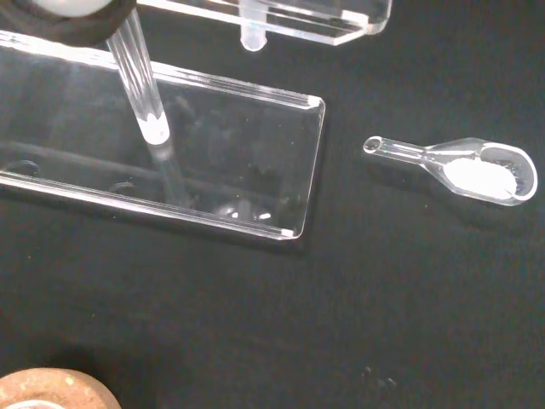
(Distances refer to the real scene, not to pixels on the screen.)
the spot at pixel (55, 265)–the spot at pixel (302, 259) distance: 14.0 centimetres
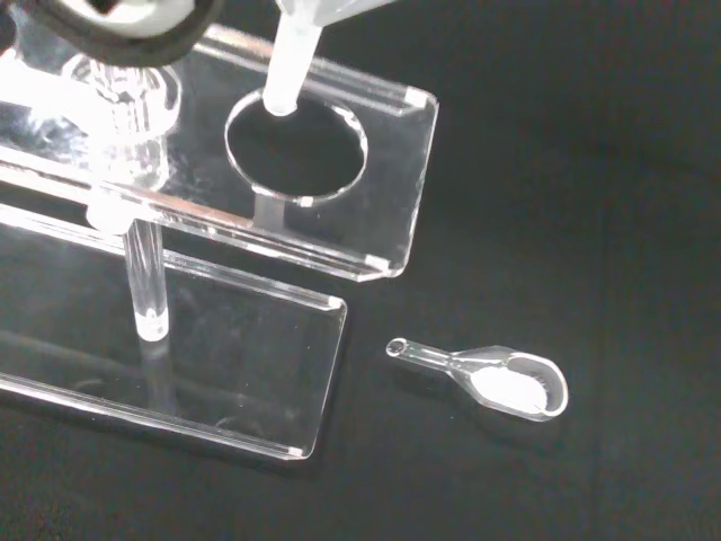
the spot at pixel (525, 372)–the spot at pixel (383, 192) distance: 21.8 centimetres
